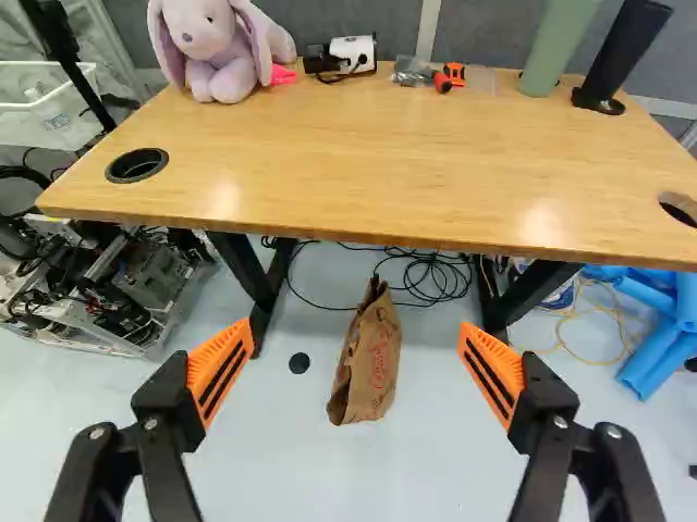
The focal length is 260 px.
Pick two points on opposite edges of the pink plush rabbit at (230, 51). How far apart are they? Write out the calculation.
Actual size ≈ 30.9 cm
Endpoints: (155, 51), (295, 51)
Size in pixels = 295 − 155 = 140 px
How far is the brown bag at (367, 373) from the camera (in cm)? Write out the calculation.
Actual size ≈ 33.4 cm
Endpoints: (355, 420), (389, 294)
Size in pixels = √((389 − 355)² + (420 − 294)²) = 131 px
Depth = focal length × actual size / size in pixels = 260 × 33.4 / 131 = 66.3 cm
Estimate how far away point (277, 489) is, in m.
0.723
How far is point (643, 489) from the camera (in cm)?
7.9
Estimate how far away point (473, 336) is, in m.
0.162
